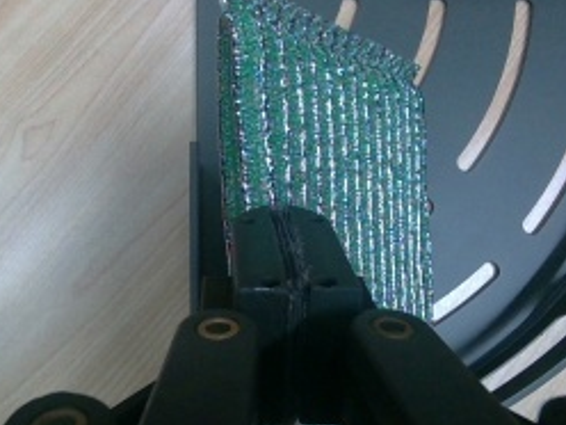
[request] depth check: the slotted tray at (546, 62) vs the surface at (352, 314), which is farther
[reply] The slotted tray at (546, 62) is the farther one.
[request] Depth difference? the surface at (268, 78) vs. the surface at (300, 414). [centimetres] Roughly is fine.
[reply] by 4 cm
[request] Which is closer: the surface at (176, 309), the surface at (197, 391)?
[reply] The surface at (197, 391) is the nearer one.
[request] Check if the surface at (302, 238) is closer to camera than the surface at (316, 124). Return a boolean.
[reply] True
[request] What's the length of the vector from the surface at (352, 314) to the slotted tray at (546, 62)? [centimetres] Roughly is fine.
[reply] Around 21 cm, point to point.
